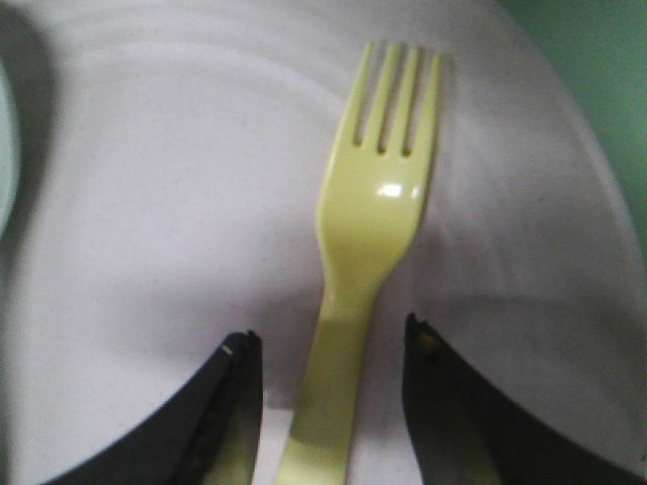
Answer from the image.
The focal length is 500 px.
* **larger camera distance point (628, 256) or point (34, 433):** Point (34, 433)
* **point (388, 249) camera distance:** 12.3 cm
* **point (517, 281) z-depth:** 12.8 cm
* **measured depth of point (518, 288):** 12.8 cm
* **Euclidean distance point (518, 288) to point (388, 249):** 3.6 cm
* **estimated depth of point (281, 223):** 13.3 cm
